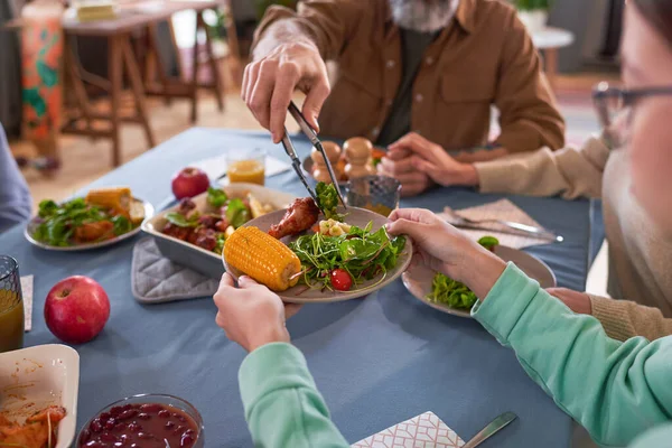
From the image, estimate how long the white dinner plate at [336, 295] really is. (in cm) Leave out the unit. 24.5
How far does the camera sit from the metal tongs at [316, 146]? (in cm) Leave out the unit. 137.1
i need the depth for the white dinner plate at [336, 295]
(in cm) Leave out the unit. 119.4
